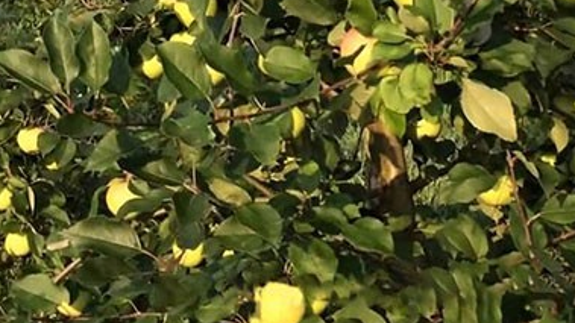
The photo places the green leaf at pixel (100, 237) at a depth of 2.1 meters.
The surface at (81, 64) and the surface at (430, 65) are 0.5 meters apart.
Measured from the camera, the surface at (430, 65) is 2.0 meters away.
Between the surface at (381, 166) and the surface at (419, 46), the one closer to the camera is the surface at (419, 46).
In this image, the depth of the surface at (81, 64) is roughly 2.0 meters.
